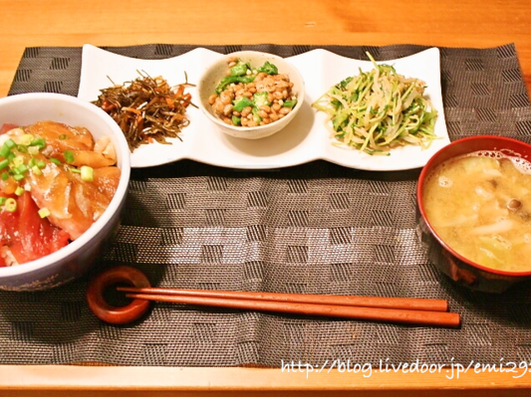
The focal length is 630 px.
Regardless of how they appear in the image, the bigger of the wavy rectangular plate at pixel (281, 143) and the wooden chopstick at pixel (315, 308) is the wavy rectangular plate.
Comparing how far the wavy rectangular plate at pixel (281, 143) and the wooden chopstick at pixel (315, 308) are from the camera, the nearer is the wooden chopstick.
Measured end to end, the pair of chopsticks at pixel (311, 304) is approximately 22 centimeters.
